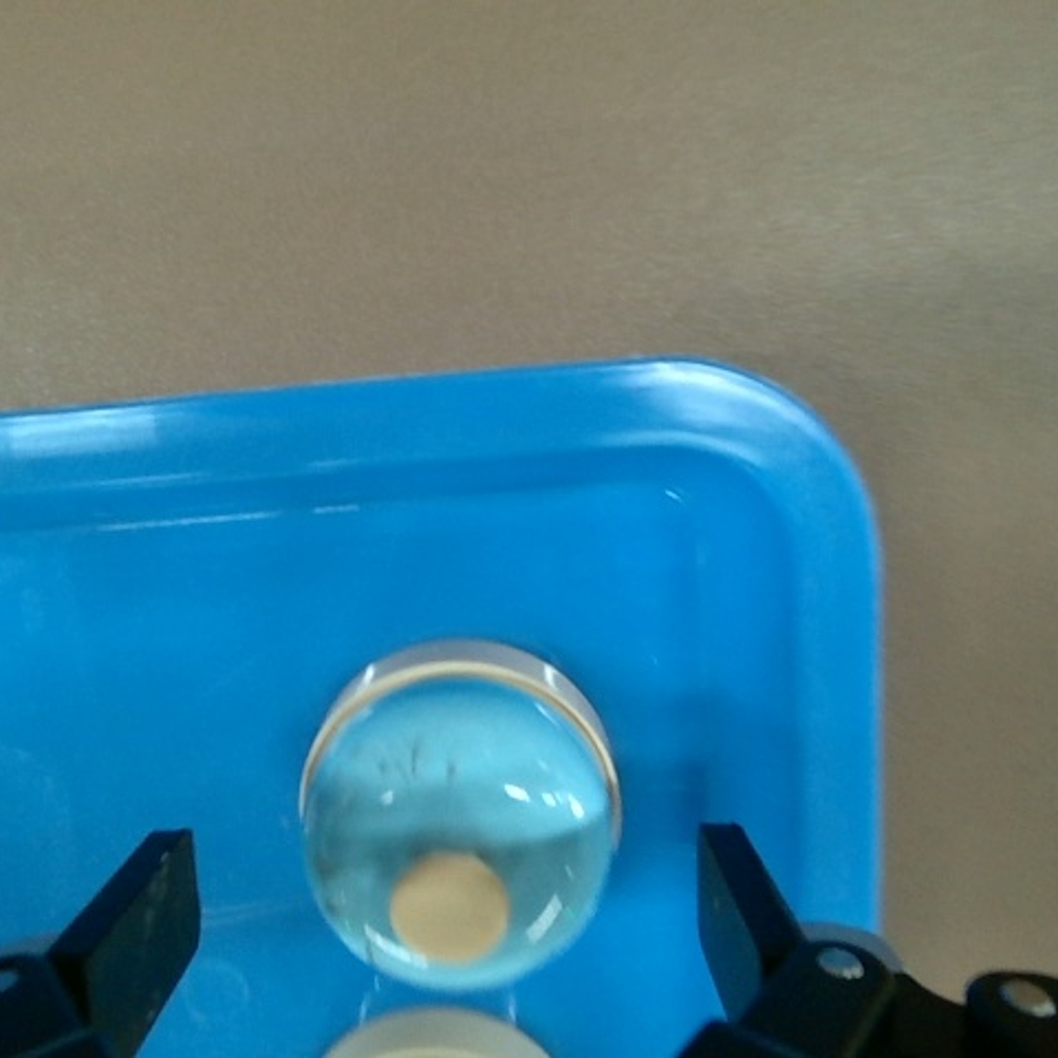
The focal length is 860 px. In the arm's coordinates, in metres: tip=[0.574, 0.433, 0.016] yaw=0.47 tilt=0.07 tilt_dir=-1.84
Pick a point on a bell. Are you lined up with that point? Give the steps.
Bell: at (461, 812)
Where the gripper would land: (447, 842)
Gap right in the picture ≈ 0.004 m
Gap up in the picture ≈ 0.015 m
Picture right, in the arm's axes = (cos(yaw), sin(yaw)) = (cos(0.47), sin(0.47)) = (0.892, 0.453)
Picture up, in the arm's axes = (-sin(yaw), cos(yaw)) = (-0.453, 0.892)
Move = gap right * picture right + gap up * picture up = 0.004 * (0.892, 0.453) + 0.015 * (-0.453, 0.892) = (-0.003, 0.015) m
Target = tip + move = (0.574, 0.433) + (-0.003, 0.015) = (0.571, 0.448) m
Distance to move = sqrt((-0.003)^2 + 0.015^2) = 0.015 m
Lined up (within 0.02 m)? 0.015 < 0.02, so yes
